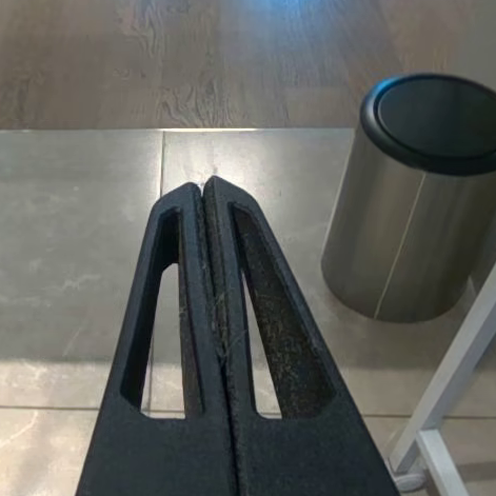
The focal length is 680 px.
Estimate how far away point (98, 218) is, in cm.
117.3
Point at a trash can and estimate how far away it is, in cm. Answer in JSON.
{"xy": [438, 140], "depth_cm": 84.6}
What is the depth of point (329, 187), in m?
1.193
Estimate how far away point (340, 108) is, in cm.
134.2
